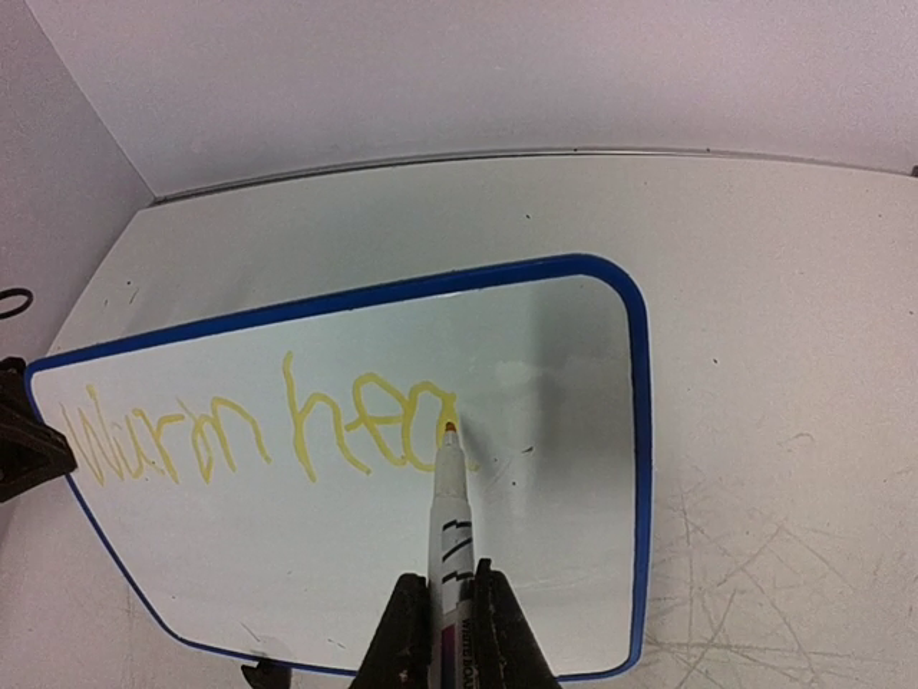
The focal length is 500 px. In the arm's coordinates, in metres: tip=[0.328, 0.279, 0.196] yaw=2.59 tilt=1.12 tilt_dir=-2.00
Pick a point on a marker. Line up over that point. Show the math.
Marker: at (451, 556)
Spot straight below the gripper: (524, 627)
Error right in the image ≈ -0.001 m
Error up in the image ≈ 0.007 m
Image right, in the arm's axes = (cos(yaw), sin(yaw)) = (cos(2.59), sin(2.59)) = (-0.852, 0.524)
Image up, in the arm's axes = (-sin(yaw), cos(yaw)) = (-0.524, -0.852)
Move = error right × image right + error up × image up = -0.001 × (-0.852, 0.524) + 0.007 × (-0.524, -0.852) = (-0.003, -0.006) m
New position = tip + move = (0.328, 0.279) + (-0.003, -0.006) = (0.325, 0.273) m
Distance to move = √((-0.003)² + (-0.006)²) = 0.007 m
Lined up before moving (within 0.02 m)? 0.007 < 0.02, so yes
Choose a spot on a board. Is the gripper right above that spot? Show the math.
Board: at (253, 445)
Spot straight below the gripper: (524, 627)
Error right in the image ≈ -0.095 m
Error up in the image ≈ 0.064 m
Image right, in the arm's axes = (cos(yaw), sin(yaw)) = (cos(2.59), sin(2.59)) = (-0.852, 0.524)
Image up, in the arm's axes = (-sin(yaw), cos(yaw)) = (-0.524, -0.852)
Move = error right × image right + error up × image up = -0.095 × (-0.852, 0.524) + 0.064 × (-0.524, -0.852) = (0.047, -0.104) m
New position = tip + move = (0.328, 0.279) + (0.047, -0.104) = (0.375, 0.175) m
Distance to move = √(0.047² + (-0.104)²) = 0.114 m
Lined up (within 0.02 m)? 0.114 ≥ 0.02, so no
